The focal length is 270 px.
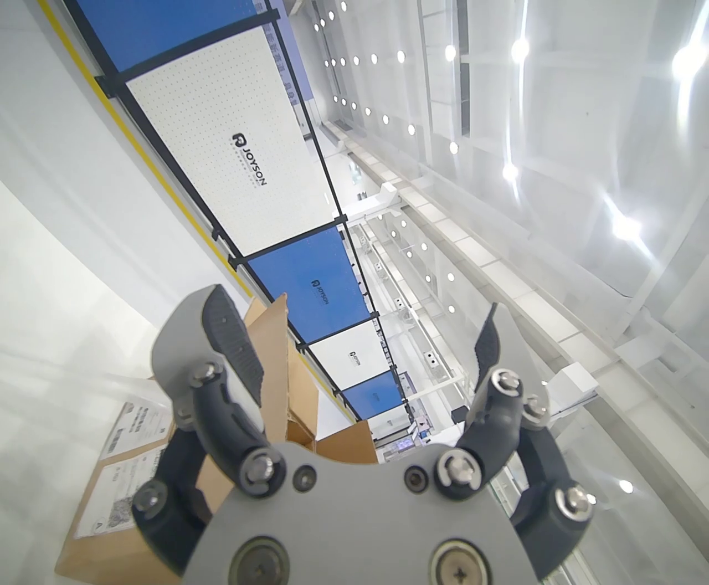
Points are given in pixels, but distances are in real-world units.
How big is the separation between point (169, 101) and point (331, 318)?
251.3 centimetres

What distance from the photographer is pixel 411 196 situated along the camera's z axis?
11.334 m

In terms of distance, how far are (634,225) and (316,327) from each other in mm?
7459

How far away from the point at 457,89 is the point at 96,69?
32.289 ft

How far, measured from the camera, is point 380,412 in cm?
542.7

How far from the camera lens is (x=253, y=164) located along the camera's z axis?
6.772 ft

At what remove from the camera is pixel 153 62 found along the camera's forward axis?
1.503 meters

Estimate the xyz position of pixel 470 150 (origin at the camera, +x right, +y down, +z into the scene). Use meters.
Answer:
(3.795, -4.934, 9.053)

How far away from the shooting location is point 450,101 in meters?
8.778

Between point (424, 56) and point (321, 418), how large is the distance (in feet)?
38.432

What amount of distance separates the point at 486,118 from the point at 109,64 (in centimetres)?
950.6

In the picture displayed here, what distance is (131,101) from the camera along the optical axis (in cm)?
159.5

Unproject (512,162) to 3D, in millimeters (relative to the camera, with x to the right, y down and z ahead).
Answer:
(4548, -3933, 7809)

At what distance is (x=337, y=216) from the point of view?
99.96 inches

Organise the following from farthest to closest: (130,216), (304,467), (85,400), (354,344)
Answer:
1. (354,344)
2. (130,216)
3. (85,400)
4. (304,467)

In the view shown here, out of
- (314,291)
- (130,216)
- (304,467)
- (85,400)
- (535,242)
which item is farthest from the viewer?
(535,242)

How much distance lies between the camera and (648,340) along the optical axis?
21.587 ft

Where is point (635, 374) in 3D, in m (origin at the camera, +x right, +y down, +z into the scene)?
(7.085, 2.130, 6.305)

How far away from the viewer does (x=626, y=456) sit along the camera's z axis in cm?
597.9

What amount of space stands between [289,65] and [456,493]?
2.362m

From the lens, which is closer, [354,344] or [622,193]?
[354,344]

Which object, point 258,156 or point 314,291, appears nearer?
point 258,156

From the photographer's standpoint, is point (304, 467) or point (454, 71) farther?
point (454, 71)
